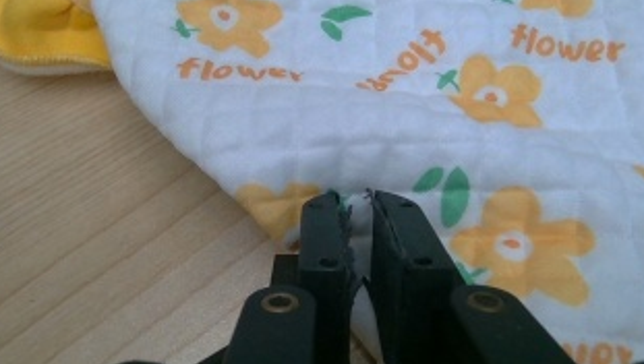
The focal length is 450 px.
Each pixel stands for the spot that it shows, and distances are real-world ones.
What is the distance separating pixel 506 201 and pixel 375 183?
0.026m

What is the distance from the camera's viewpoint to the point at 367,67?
12.5 centimetres

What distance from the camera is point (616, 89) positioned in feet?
0.394

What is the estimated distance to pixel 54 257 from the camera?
0.379ft

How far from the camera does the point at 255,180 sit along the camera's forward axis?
0.307ft

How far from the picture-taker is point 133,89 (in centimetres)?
11.8

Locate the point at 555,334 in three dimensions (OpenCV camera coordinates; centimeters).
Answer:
(4.2, 2.8, 8.1)

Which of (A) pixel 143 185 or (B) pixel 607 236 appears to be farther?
(A) pixel 143 185

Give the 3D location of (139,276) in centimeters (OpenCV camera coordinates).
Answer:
(-4.7, 2.4, 11.3)

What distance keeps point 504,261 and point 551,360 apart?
0.107 feet

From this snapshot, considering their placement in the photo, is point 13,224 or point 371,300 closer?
point 371,300

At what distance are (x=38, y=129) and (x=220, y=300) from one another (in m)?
0.079

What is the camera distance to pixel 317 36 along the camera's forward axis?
130mm

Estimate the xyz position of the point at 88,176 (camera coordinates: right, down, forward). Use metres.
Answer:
(-0.067, -0.001, 0.126)

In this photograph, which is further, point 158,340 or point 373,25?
point 373,25

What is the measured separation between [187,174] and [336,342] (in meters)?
0.073

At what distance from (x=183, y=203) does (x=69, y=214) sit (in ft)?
0.104

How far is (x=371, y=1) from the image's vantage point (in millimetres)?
135

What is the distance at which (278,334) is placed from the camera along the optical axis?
61 millimetres

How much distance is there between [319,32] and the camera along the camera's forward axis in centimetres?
13.1

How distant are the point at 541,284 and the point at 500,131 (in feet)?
0.133
